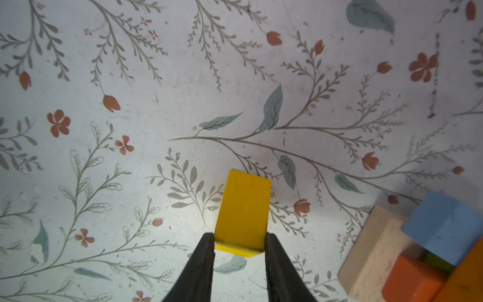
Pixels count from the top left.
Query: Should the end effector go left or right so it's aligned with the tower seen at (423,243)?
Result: right
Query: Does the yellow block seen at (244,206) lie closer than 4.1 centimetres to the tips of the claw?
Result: yes
